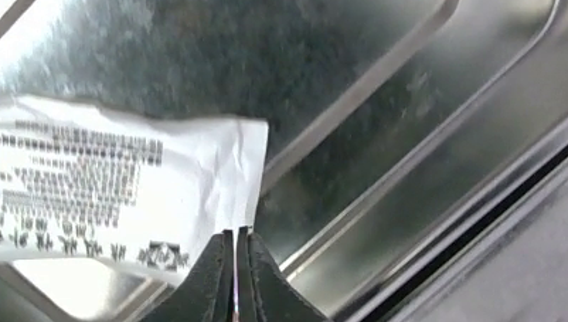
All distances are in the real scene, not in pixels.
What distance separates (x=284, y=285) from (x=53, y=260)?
0.12m

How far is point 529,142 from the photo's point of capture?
164 mm

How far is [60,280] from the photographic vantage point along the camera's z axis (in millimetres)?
202

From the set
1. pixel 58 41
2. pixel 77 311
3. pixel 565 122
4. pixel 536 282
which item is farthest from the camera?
pixel 536 282

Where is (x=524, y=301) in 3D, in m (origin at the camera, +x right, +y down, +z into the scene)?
(0.089, 0.052, 0.233)

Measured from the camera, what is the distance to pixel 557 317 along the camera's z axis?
0.775 feet

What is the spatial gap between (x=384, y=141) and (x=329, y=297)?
5.3 cm

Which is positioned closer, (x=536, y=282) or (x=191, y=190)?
(x=191, y=190)

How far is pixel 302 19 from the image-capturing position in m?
0.19

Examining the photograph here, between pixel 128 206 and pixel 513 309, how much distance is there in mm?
148

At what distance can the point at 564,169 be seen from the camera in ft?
0.53

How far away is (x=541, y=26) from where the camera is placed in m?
0.20

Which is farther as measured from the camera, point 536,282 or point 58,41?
point 536,282

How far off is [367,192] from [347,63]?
0.143 ft

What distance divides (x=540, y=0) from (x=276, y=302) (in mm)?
146

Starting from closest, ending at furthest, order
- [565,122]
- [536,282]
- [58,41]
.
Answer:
1. [565,122]
2. [58,41]
3. [536,282]

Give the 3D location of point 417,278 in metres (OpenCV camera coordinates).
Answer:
(0.035, 0.031, 0.165)

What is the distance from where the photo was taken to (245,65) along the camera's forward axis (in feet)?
0.62

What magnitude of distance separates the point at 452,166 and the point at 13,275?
0.15 meters

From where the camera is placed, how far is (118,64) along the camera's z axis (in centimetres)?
18.4

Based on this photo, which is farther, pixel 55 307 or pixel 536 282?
pixel 536 282

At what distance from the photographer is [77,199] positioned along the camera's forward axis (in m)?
0.18

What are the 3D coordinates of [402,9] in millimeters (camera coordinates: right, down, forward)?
(36, -46, 192)
